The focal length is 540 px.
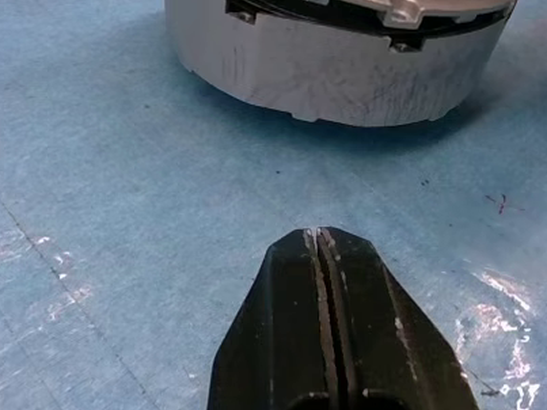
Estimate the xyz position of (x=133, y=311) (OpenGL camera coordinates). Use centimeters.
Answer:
(-2.6, -2.0, -10.2)

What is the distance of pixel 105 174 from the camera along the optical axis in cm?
12.3

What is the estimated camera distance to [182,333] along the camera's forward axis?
100mm

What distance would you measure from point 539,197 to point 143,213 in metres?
0.097

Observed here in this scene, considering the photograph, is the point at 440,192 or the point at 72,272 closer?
the point at 72,272

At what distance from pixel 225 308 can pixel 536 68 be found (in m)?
0.136

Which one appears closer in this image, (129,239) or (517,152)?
(129,239)

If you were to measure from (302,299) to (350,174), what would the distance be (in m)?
0.064

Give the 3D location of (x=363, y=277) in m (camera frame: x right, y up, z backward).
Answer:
(0.013, -0.011, -0.079)

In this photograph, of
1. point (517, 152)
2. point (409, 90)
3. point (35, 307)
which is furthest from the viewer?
point (517, 152)

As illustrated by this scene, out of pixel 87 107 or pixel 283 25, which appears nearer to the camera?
pixel 283 25

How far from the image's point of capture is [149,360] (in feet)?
0.315

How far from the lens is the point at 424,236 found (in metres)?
0.122

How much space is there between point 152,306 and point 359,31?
0.070 m

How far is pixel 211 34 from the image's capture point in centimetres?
12.1

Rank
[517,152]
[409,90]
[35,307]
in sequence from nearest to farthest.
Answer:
[35,307] < [409,90] < [517,152]

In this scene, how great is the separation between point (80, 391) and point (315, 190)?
0.066 metres

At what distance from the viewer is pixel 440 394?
62 millimetres

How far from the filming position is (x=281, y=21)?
112mm

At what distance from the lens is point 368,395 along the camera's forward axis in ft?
0.196

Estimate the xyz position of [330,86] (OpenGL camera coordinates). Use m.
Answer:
(0.013, 0.027, -0.120)

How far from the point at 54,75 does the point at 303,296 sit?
0.106 m

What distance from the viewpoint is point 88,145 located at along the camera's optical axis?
0.421 feet
